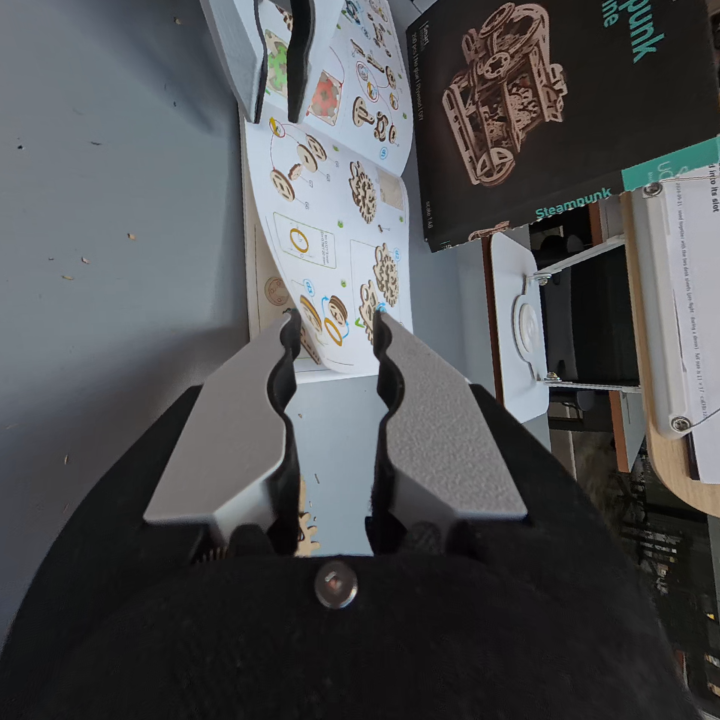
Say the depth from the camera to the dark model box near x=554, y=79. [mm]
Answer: Roughly 218 mm.
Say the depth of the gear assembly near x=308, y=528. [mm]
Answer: Roughly 185 mm.
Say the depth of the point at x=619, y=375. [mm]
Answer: Roughly 1124 mm.
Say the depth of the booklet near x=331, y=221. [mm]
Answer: Roughly 203 mm.
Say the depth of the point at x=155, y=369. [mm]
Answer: Roughly 133 mm.
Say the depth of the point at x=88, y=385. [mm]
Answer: Roughly 117 mm.
